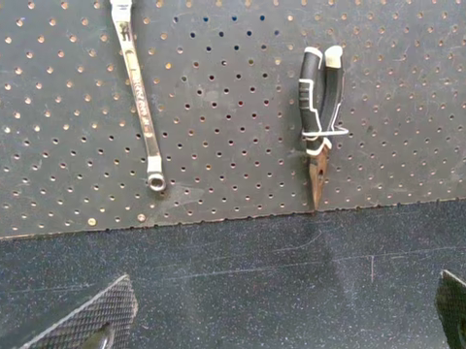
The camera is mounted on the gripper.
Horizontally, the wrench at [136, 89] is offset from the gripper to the left.
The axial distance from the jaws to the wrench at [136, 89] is 21.2 centimeters.
